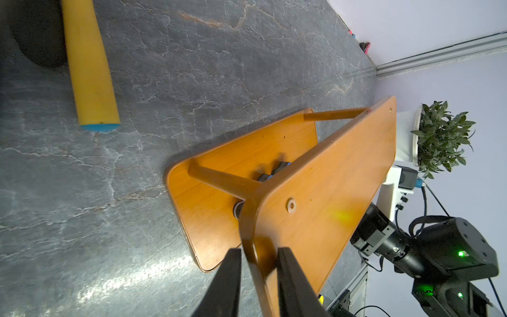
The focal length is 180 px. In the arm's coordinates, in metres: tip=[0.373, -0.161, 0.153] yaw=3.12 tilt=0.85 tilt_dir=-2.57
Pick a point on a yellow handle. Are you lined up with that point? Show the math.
Yellow handle: pixel (88, 67)
Going straight down, the gripper lands at: (255, 257)
Offset right in the picture ≈ -0.062 m
Offset up in the picture ≈ 0.111 m
Picture right, in the arm's axes = (cos(yaw), sin(yaw)) = (cos(3.12), sin(3.12)) = (-1.000, 0.022)
Picture up, in the arm's axes = (-sin(yaw), cos(yaw)) = (-0.022, -1.000)
Move = offset right · picture right + offset up · picture up = -0.062 · (-1.000, 0.022) + 0.111 · (-0.022, -1.000) = (0.060, -0.112) m
Target = tip + move = (0.373, -0.161) + (0.060, -0.112) = (0.433, -0.273) m
Distance to move = √(0.060² + (-0.112)²) = 0.127 m
Lined up (within 0.02 m)? 0.127 ≥ 0.02, so no
